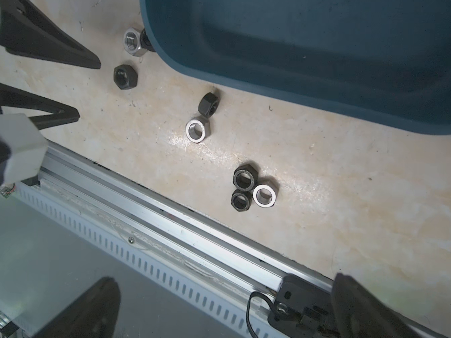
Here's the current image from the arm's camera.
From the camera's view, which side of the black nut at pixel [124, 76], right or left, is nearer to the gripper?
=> Right.
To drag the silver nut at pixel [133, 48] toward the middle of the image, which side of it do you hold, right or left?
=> Right.
